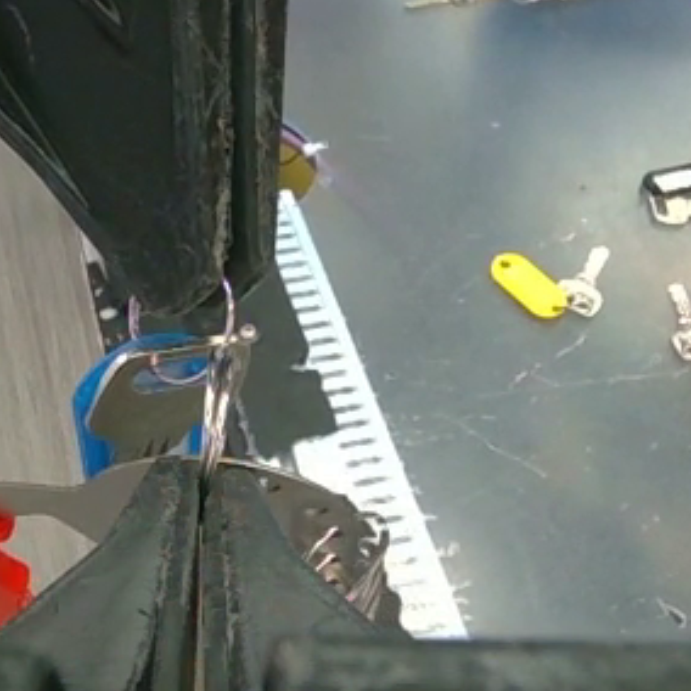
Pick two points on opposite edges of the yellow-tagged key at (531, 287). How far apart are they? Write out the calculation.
True span ≈ 4.8 cm
Edge pixels: (497, 256), (560, 313)
Span in the image = √((560 - 497)² + (313 - 256)²) = 85 px
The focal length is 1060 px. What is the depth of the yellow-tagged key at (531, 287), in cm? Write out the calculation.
Distance from the camera = focal length × true span / span in the image = 1060 × 4.8 / 85 = 59.9 cm
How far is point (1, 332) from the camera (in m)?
0.565
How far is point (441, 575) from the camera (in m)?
0.479
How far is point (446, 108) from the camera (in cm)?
67.2
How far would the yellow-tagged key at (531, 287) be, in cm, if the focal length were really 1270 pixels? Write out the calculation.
Distance from the camera = focal length × true span / span in the image = 1270 × 4.8 / 85 = 71.7 cm
